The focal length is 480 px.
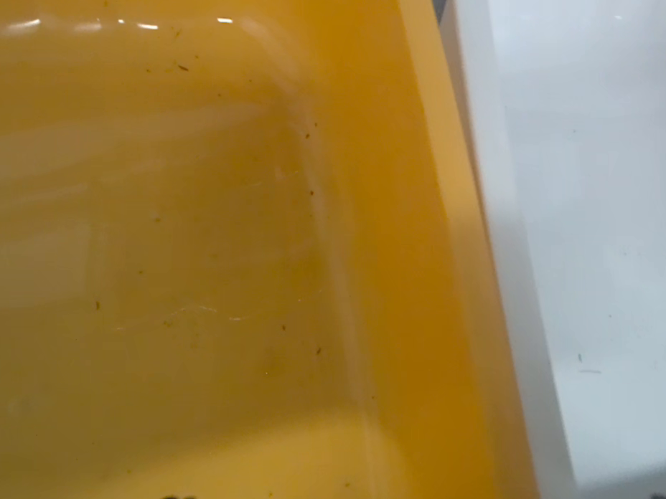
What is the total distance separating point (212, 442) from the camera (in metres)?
0.146

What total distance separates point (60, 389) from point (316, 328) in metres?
0.070

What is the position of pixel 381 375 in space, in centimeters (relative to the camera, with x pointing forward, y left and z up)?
(14.3, -1.5, -3.5)

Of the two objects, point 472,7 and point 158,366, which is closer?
point 472,7

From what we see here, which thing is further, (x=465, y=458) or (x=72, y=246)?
(x=72, y=246)

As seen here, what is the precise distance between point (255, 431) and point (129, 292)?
53 millimetres

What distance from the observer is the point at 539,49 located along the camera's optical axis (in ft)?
0.567

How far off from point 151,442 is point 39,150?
8.6 centimetres

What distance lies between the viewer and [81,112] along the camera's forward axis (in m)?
0.160

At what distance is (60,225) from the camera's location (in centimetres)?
15.5

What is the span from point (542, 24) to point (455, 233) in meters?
0.127

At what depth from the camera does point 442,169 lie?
0.305 feet

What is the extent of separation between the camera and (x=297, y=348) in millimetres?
152

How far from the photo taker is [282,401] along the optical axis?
0.149m

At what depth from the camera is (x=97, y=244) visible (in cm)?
15.4

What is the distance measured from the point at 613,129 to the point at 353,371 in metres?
0.131

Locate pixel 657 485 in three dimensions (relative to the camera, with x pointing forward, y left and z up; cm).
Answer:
(15.1, -11.3, -7.8)

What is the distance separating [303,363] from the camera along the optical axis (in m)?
0.151

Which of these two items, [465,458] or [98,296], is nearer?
[465,458]

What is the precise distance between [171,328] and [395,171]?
0.081 metres

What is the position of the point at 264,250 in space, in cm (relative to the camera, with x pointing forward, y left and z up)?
(15.6, 2.0, 0.0)
